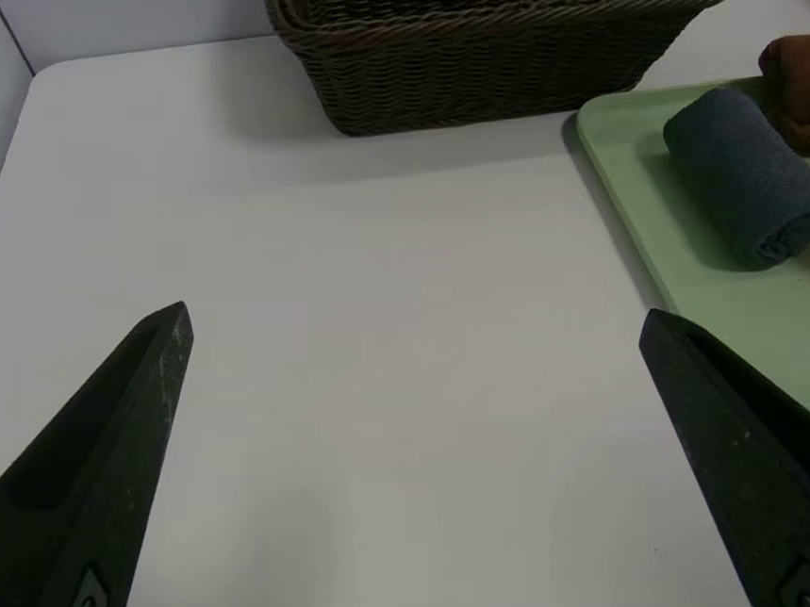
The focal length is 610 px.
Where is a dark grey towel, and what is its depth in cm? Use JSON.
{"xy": [768, 201], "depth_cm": 33.1}
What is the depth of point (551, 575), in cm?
27.1
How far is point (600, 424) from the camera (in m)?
0.311
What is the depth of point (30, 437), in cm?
32.7
